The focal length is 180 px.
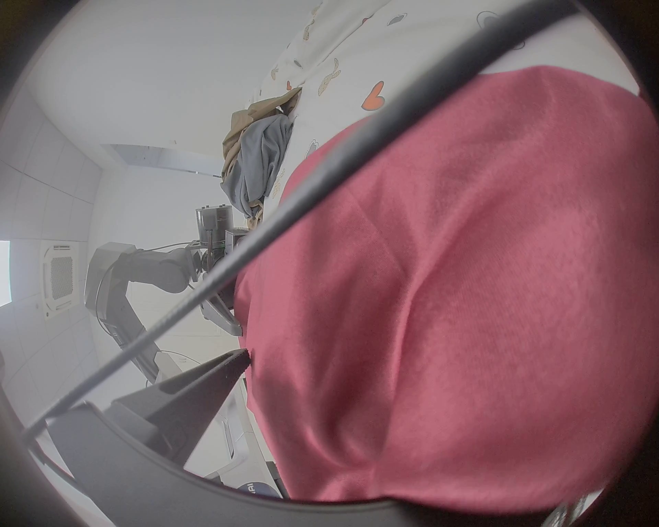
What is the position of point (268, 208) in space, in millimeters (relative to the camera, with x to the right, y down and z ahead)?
(-165, -153, 458)

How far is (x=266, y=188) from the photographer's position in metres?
0.47

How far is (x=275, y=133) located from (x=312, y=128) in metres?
0.17

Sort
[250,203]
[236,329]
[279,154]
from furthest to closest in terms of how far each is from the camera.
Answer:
[250,203], [279,154], [236,329]

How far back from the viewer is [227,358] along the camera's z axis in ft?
0.25

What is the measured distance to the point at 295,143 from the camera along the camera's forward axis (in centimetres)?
34.4

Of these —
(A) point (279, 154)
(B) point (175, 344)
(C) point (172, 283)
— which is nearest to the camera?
(C) point (172, 283)

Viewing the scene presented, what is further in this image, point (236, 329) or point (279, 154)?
point (279, 154)

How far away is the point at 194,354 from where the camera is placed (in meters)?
1.92

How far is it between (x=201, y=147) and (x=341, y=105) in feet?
7.00

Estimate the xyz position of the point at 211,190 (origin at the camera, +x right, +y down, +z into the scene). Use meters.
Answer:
(-2.147, -1.345, 2.765)

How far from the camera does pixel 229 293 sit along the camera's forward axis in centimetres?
19.4

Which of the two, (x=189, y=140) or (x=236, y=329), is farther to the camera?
(x=189, y=140)

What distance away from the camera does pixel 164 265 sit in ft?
0.69

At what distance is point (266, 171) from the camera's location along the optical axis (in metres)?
0.42

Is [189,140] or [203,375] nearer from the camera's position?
[203,375]

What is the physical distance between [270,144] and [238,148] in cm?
13.5

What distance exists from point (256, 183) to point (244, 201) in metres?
0.07

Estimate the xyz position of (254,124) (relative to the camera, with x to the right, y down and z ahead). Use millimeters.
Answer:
(-199, -371, 376)

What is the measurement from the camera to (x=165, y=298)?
1899mm

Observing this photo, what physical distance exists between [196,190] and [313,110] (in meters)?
3.47

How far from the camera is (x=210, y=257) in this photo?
235mm

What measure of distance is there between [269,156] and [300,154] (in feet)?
0.49
